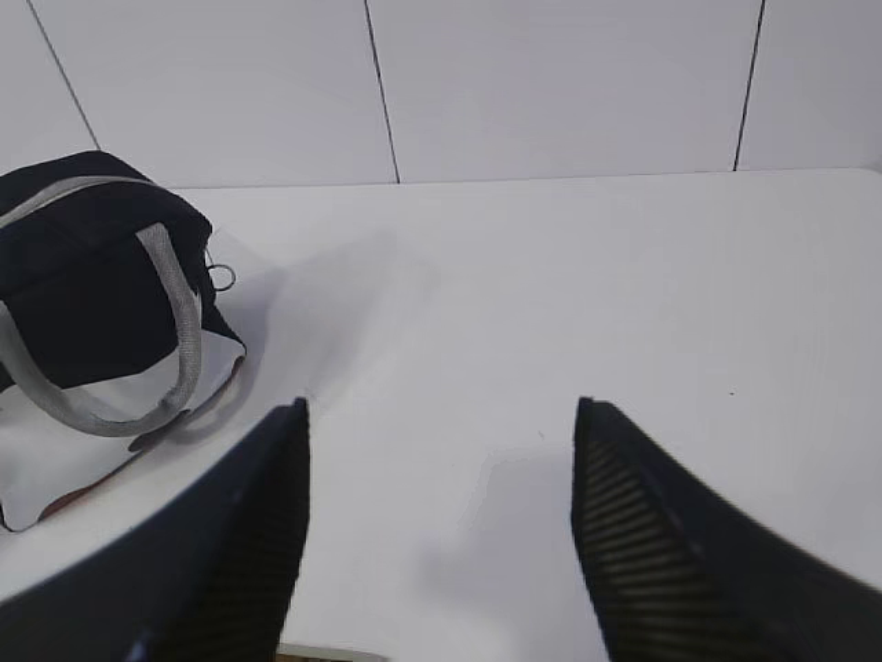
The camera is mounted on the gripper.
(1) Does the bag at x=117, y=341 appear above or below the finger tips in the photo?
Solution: above
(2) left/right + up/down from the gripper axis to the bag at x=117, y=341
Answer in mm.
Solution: left 217, down 146
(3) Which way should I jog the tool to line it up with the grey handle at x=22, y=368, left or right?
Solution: left
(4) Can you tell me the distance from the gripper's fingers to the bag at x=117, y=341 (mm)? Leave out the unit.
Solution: 419
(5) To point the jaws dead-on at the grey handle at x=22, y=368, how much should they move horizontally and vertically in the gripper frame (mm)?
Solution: left 259, down 143
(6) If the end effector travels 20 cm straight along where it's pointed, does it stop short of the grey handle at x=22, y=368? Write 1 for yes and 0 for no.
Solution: 1
